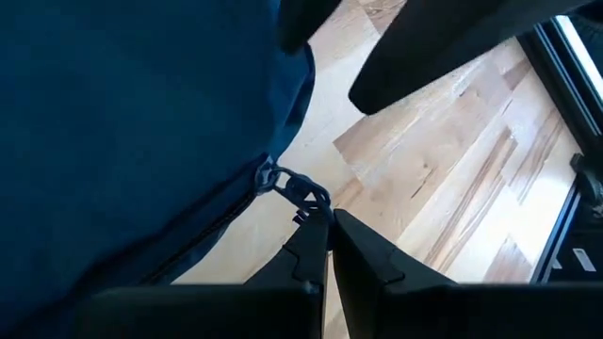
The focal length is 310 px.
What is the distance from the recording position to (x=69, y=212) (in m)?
0.136

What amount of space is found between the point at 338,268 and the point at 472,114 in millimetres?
281

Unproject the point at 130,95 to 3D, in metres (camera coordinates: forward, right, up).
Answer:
(0.155, -0.089, 0.039)

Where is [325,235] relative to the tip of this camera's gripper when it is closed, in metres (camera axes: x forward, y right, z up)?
(-0.029, -0.004, 0.002)

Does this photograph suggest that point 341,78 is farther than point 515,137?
No

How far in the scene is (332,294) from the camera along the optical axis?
0.636ft

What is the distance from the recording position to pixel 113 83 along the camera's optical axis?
152 millimetres

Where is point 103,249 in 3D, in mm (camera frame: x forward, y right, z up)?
(140, -93, -36)

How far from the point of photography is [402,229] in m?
0.232

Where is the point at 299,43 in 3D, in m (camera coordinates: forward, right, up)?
(0.069, -0.001, 0.029)

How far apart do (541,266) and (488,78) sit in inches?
8.11

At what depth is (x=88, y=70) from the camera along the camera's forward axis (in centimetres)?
14.7

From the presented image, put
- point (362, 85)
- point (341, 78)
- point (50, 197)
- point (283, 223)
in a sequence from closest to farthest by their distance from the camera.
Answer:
point (362, 85) < point (50, 197) < point (283, 223) < point (341, 78)

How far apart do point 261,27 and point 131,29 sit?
7.5 cm

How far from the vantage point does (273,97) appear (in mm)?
196

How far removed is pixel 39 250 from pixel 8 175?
3.5 cm

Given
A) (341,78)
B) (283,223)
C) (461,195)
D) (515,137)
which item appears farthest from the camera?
(515,137)

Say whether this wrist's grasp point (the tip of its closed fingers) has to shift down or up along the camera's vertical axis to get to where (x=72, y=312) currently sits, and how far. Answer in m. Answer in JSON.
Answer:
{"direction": "down", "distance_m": 0.042}

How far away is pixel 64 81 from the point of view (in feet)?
0.465

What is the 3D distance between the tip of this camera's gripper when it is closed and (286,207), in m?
0.085

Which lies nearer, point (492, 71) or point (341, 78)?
point (341, 78)

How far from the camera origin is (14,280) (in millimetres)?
124

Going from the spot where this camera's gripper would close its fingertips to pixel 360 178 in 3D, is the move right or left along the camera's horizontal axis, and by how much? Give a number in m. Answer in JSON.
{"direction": "right", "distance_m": 0.031}

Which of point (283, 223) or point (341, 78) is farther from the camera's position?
point (341, 78)

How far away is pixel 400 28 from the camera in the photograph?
0.279 ft

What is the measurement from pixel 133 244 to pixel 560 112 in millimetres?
506

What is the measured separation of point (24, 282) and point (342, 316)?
0.164 m
